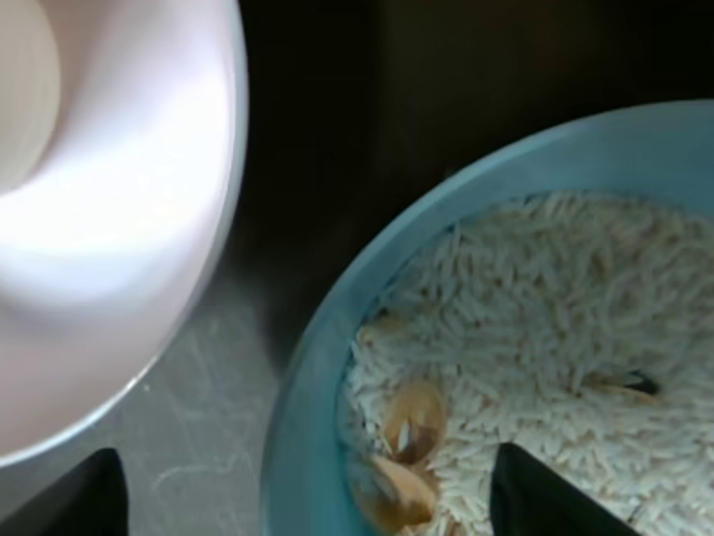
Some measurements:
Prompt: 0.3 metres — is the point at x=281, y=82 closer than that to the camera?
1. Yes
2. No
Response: 1.

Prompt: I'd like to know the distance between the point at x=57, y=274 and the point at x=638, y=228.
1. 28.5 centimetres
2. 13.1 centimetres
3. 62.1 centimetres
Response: 2.

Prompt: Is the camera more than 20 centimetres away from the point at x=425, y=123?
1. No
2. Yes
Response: 1.

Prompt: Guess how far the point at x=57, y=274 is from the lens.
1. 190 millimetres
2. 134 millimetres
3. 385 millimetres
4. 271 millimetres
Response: 2.

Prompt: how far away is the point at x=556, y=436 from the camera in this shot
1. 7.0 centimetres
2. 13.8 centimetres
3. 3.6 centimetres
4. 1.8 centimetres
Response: 2.

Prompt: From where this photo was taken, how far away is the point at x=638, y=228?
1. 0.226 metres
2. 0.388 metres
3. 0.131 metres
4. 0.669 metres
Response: 3.

